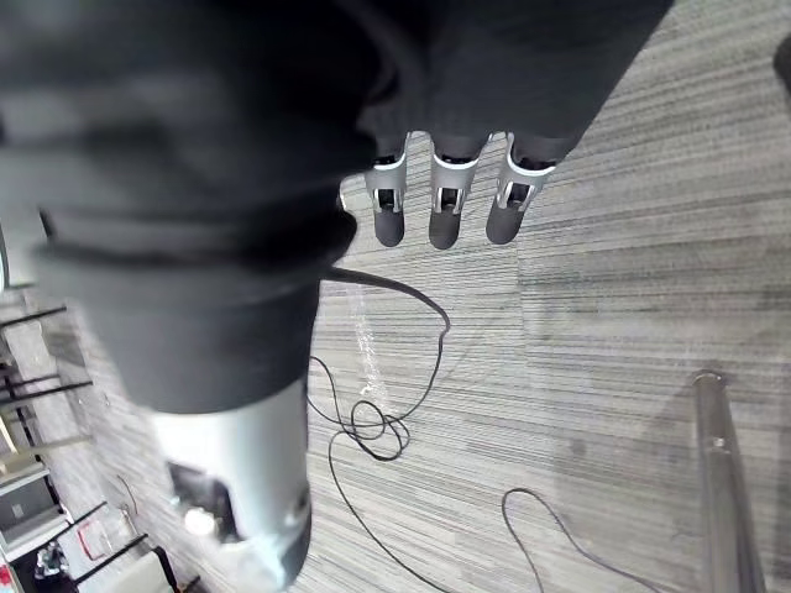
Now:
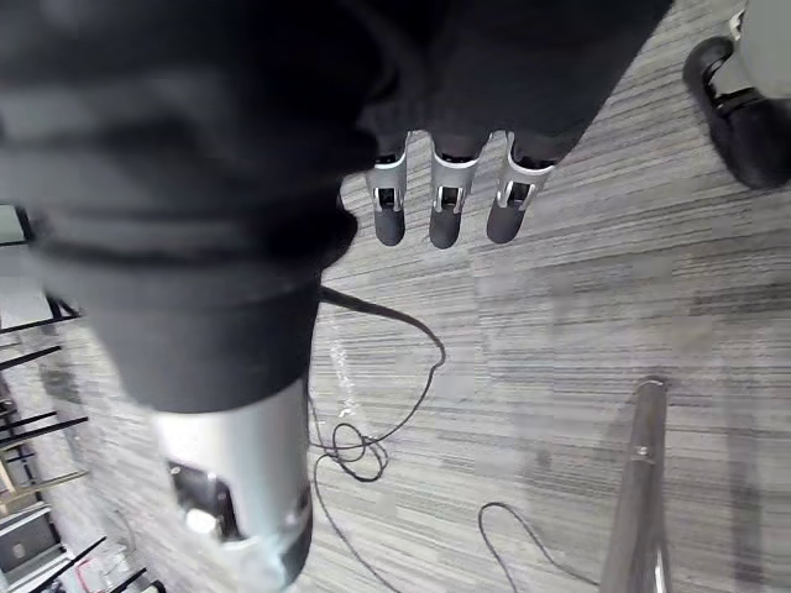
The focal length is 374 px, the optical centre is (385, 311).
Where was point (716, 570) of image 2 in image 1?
hidden
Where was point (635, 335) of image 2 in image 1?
[694, 326]
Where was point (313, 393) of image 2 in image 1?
[333, 370]
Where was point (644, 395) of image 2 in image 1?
[704, 388]
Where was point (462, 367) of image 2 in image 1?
[494, 351]
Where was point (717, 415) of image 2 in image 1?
[772, 413]
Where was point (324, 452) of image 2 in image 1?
[341, 429]
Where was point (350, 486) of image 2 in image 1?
[366, 464]
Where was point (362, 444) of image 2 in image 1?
[382, 422]
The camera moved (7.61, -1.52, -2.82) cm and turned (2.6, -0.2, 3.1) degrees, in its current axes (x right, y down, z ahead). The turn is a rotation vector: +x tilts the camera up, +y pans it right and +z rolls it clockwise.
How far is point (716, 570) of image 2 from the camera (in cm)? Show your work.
Same point in image 1: hidden, so can't triangulate
Depth by eye ≈ 59.7 cm
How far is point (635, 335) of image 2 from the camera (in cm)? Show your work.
Same point in image 1: (694, 326)
Lens distortion: small
With the camera's turn undone = (694, 326) rotated by (-2.6, 0.2, -3.1) degrees = (698, 326)
Disparity in x = 698 - 635 = 63 px
Pixels from centre = 698 - 385 = 313 px
Depth = (focal length * move right - pixels from centre * move ahead) / disparity = (374 * 7.61 - 313 * (-2.82)) / 63 = (2846.14 - (-882.66)) / 63 = 3728.8 / 63 = 59.2 cm
